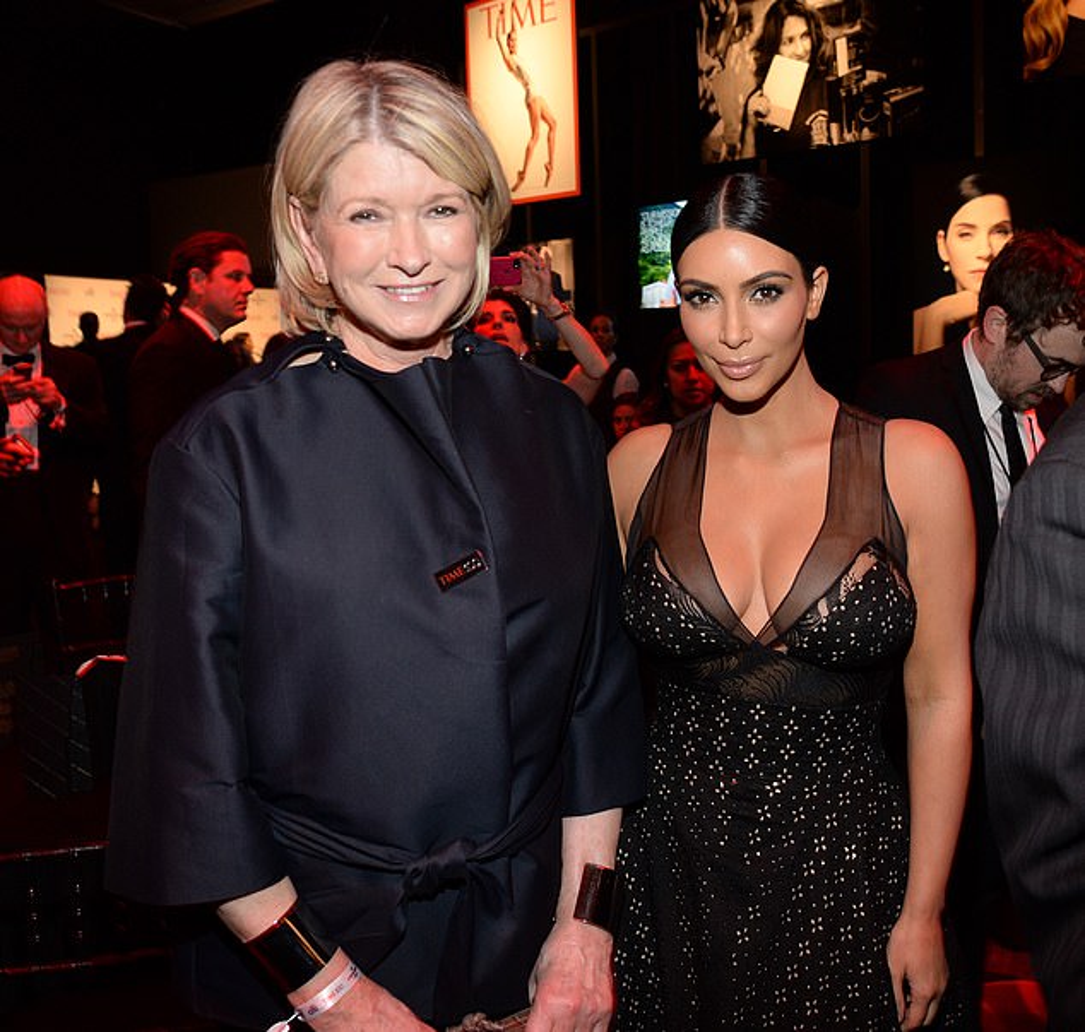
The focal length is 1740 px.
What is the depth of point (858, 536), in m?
1.556
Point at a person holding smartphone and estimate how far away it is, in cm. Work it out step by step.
Location: (519, 324)
Edges: (490, 260), (599, 385)
Size in the image = sqrt((599 - 490)**2 + (385 - 260)**2) = 166 px
Real size ~ 28.5 cm
Depth = focal length * real size / size in the image = 1740 * 28.5 / 166 = 298.7 cm
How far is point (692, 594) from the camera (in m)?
1.572
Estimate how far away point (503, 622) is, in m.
1.270
